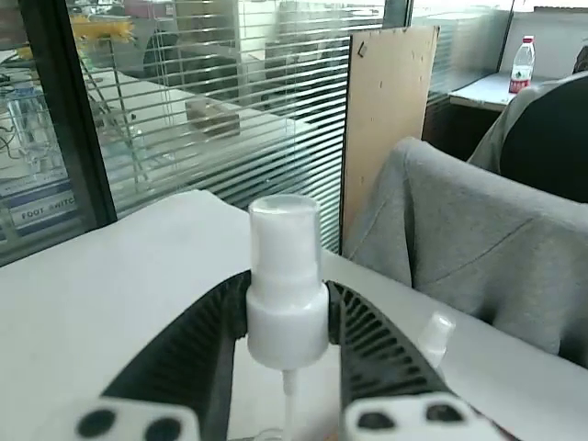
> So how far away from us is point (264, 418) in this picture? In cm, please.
Looks like 39.6 cm.
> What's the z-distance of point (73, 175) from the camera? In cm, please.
The depth is 64.8 cm.
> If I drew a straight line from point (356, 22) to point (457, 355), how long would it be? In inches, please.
It's about 35.1 in.
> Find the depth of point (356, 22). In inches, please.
Depth: 41.9 in.
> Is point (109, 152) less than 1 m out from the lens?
yes
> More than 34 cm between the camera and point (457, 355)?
yes
